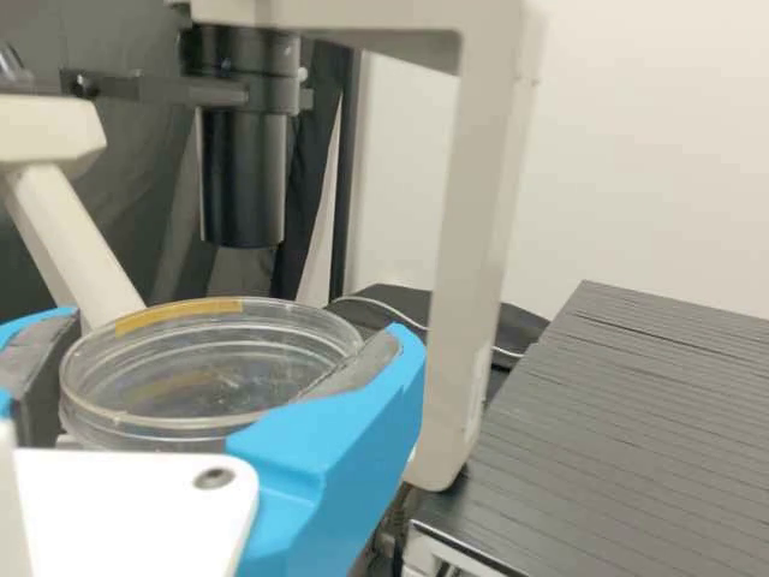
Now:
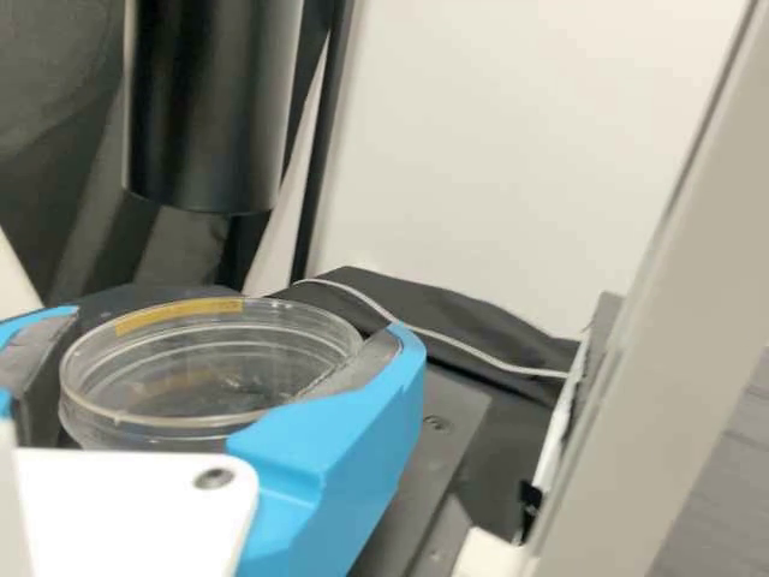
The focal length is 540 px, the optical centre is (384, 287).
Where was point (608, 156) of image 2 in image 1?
[594, 169]
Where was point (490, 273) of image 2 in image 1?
[503, 283]
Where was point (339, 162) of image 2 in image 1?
[361, 199]
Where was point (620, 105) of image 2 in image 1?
[599, 122]
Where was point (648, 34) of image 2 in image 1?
[615, 59]
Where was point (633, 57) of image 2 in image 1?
[605, 80]
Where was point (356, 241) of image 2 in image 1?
[382, 265]
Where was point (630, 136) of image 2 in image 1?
[611, 149]
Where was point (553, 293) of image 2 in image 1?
[561, 296]
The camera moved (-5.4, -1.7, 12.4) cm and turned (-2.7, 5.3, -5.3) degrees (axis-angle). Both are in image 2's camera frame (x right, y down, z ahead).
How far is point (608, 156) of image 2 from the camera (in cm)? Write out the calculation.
In image 1: (594, 169)
Lens distortion: small
Without the rotation = (594, 169) rotated by (2.7, -5.3, 5.3) degrees = (551, 164)
Disparity in x = 551 − 608 = -57 px
Pixels from centre = 551 − 384 = 167 px
Depth = (focal length × move right − pixels from centre × move ahead) ÷ disparity = (540 × (-5.4) − 167 × 12.4) ÷ (-57) = (-2916 − 2070.8) ÷ (-57) = -4986.8 ÷ (-57) = 87.5 cm
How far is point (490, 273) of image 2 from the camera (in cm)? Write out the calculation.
In image 1: (503, 283)
Lens distortion: small
Without the rotation = (503, 283) rotated by (2.7, -5.3, 5.3) degrees = (453, 266)
Disparity in x = 453 − 490 = -37 px
Pixels from centre = 453 − 384 = 69 px
Depth = (focal length × move right − pixels from centre × move ahead) ÷ disparity = (540 × (-5.4) − 69 × 12.4) ÷ (-37) = (-2916 − 855.6) ÷ (-37) = -3771.6 ÷ (-37) = 101.9 cm
